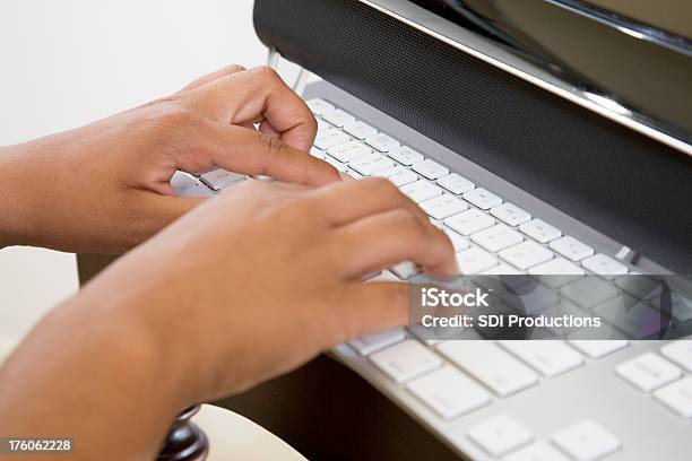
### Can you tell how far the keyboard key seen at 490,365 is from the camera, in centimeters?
52.3

